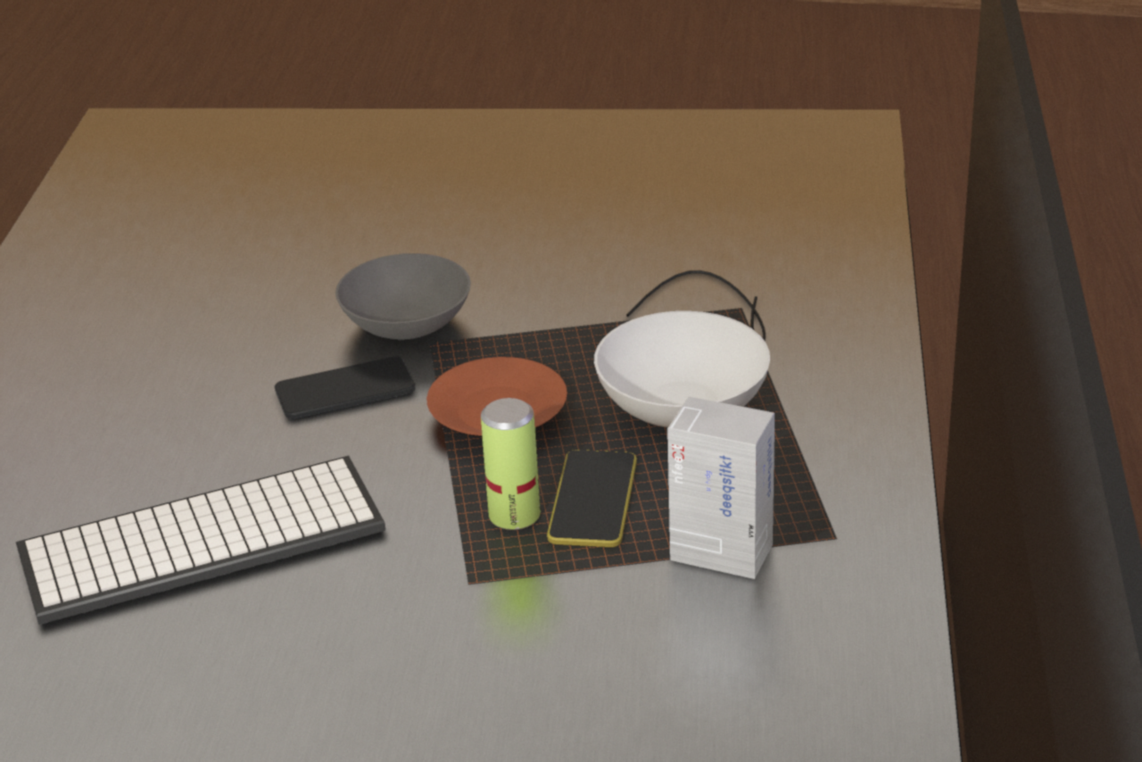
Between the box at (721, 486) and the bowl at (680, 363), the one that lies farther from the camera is the bowl.
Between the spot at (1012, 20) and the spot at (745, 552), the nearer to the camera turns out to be the spot at (745, 552).
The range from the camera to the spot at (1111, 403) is 3.5 meters.
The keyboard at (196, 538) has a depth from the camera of 2.1 meters.
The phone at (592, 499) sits 2.1 meters from the camera.
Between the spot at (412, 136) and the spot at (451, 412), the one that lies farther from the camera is the spot at (412, 136).
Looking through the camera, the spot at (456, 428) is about 2.2 meters away.
